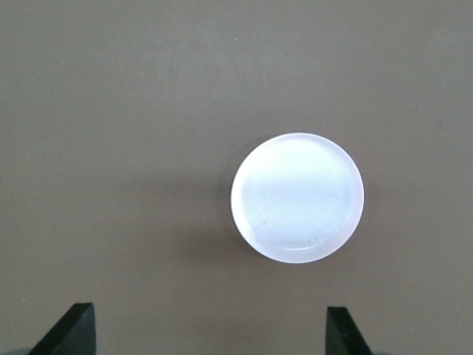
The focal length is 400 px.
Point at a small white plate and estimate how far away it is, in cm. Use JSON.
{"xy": [297, 193], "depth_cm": 56.3}
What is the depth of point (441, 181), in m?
0.566
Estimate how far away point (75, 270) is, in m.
0.580
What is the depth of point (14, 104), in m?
0.544
